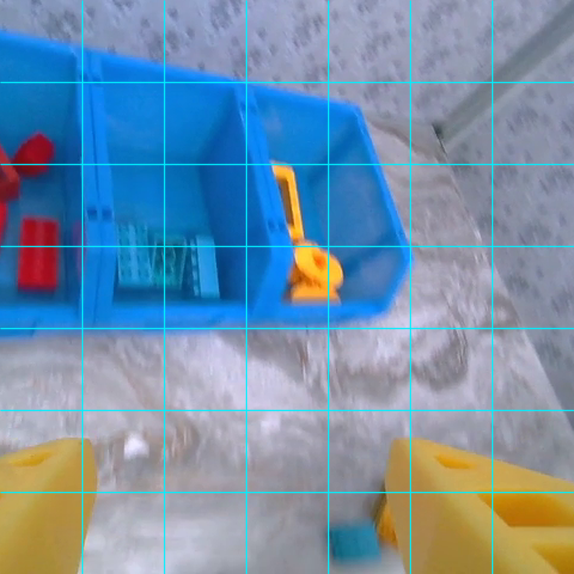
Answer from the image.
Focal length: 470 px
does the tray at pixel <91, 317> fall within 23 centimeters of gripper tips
No

